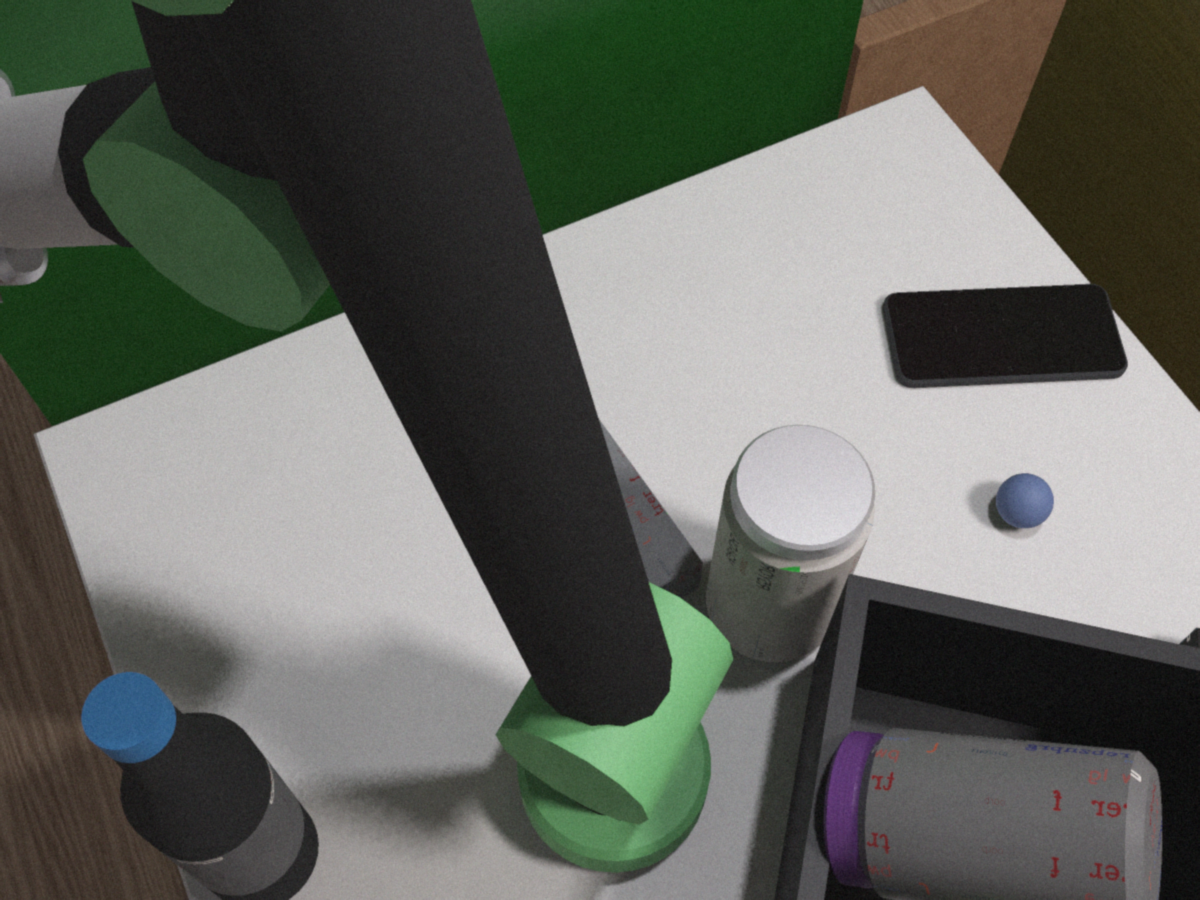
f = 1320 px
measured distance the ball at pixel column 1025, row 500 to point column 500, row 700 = 32.2 centimetres
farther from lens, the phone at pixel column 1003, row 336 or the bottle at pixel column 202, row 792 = the phone
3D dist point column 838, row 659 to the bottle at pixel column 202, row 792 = 28.9 centimetres
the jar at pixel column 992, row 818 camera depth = 53.1 centimetres
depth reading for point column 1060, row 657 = 63.8 centimetres
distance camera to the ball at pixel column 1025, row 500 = 75.9 centimetres
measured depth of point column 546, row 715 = 55.5 centimetres
